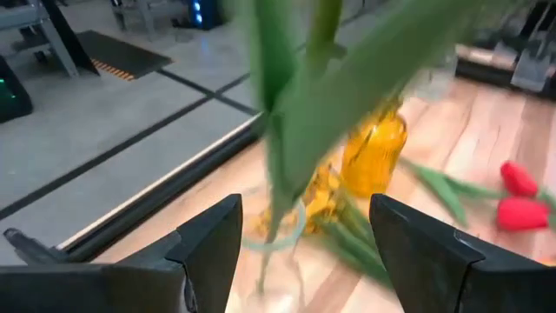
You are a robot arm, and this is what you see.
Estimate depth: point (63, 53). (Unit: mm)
2335
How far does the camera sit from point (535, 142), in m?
0.436
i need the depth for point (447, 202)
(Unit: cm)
34.1
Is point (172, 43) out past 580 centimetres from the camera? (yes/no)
No
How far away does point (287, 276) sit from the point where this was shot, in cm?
28.0
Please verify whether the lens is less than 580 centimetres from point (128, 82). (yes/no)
Yes
